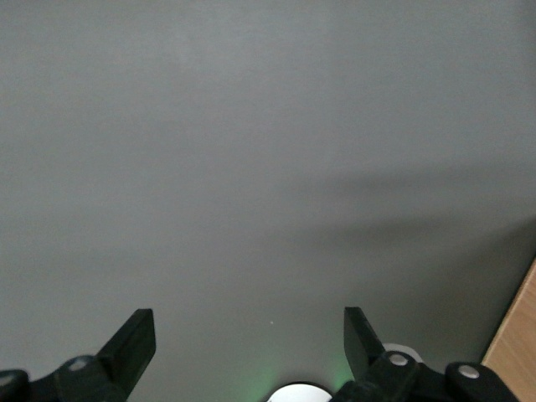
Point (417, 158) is 0 centimeters above the table.
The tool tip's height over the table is 36 centimeters.
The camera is 50 centimeters above the table.
